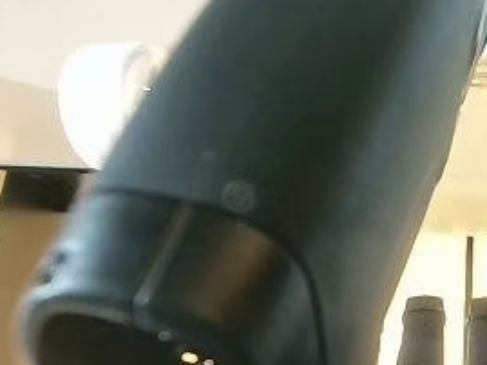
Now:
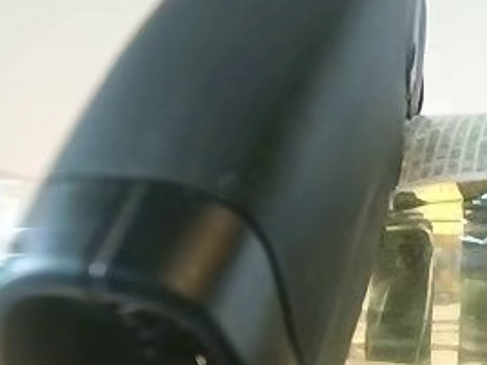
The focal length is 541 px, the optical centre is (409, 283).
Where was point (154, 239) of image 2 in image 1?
on the gripper
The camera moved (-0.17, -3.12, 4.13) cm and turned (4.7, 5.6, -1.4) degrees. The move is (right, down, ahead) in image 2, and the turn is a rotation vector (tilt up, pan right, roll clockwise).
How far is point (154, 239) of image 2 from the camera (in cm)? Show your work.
Match in image 1: it moves with the camera, so can't triangulate
Estimated depth ≈ 4.8 cm
